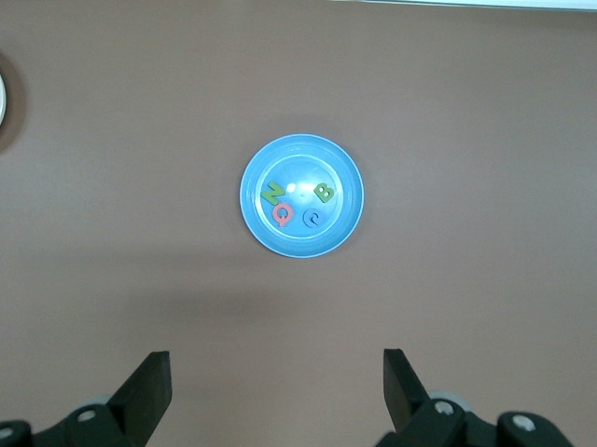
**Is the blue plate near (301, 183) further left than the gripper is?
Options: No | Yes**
No

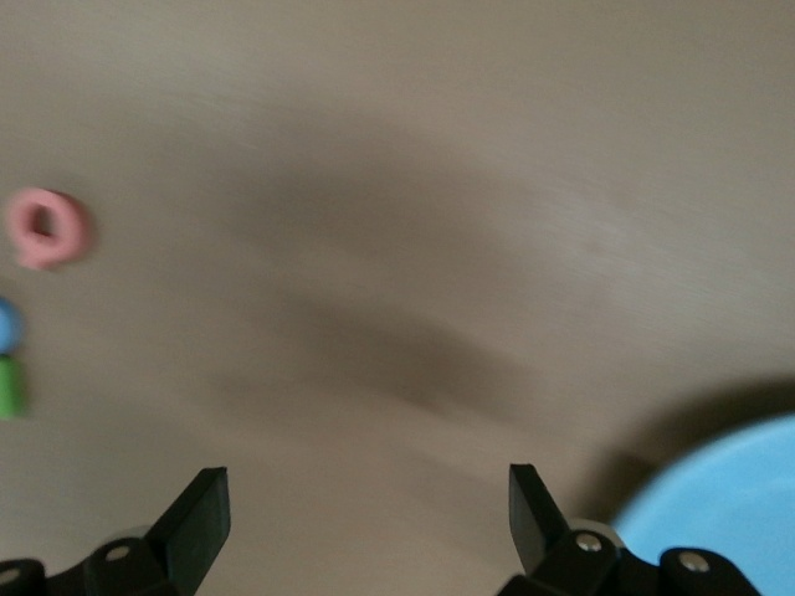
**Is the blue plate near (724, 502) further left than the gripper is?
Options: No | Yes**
No

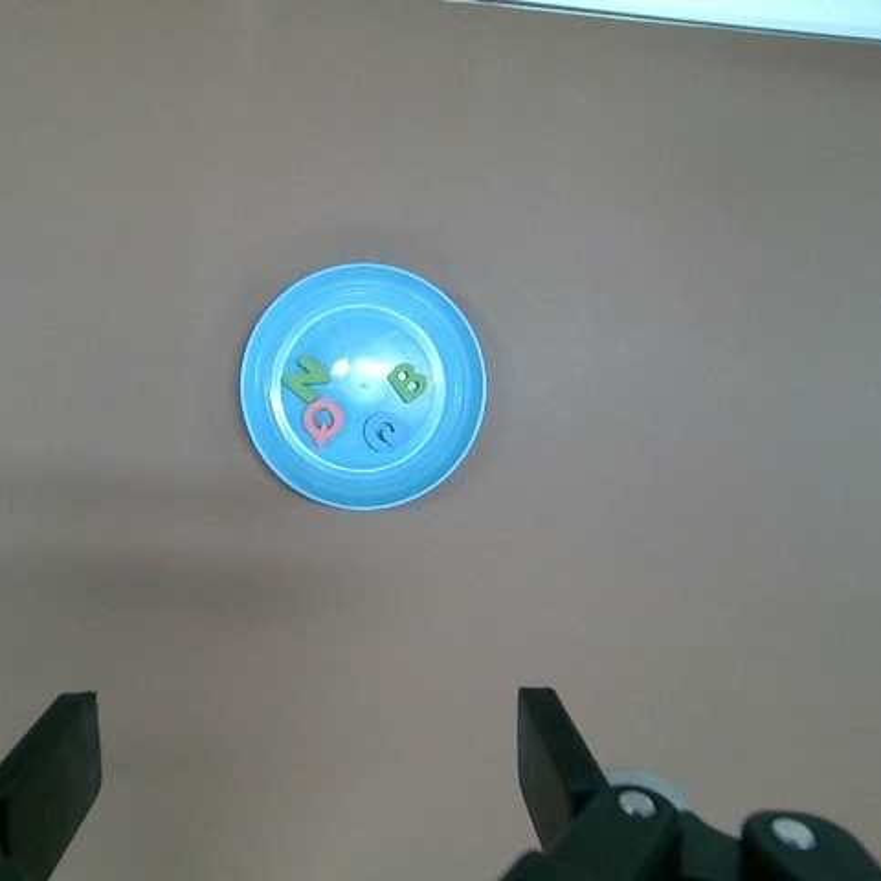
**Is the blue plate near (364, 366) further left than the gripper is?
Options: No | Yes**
No

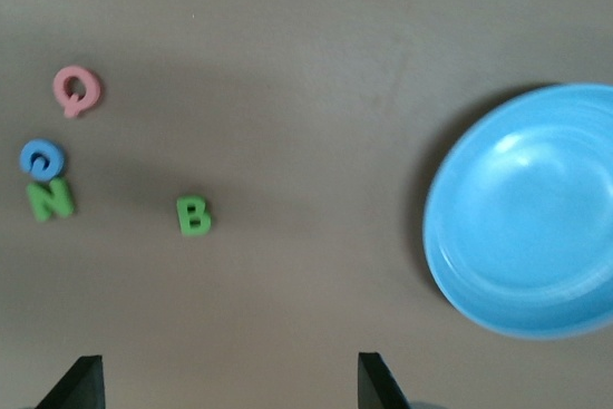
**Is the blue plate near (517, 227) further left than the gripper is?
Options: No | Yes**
No

